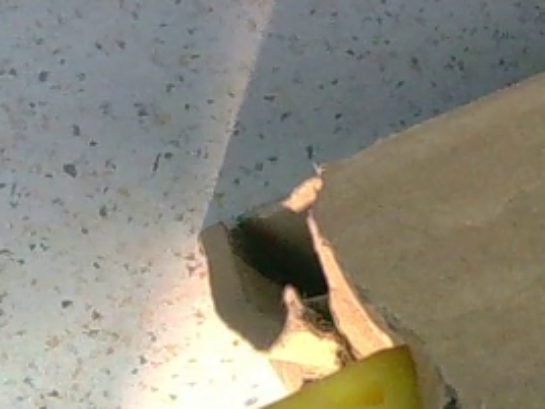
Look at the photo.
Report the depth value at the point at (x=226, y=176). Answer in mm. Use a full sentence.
From where the picture was taken, the point at (x=226, y=176) is about 260 mm away.

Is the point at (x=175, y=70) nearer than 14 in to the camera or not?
Yes

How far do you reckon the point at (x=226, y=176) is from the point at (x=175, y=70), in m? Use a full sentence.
The distance separating the point at (x=226, y=176) and the point at (x=175, y=70) is roughly 0.037 m.

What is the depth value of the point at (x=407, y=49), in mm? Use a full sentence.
The distance between the lens and the point at (x=407, y=49) is 265 mm.

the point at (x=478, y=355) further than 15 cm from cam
No

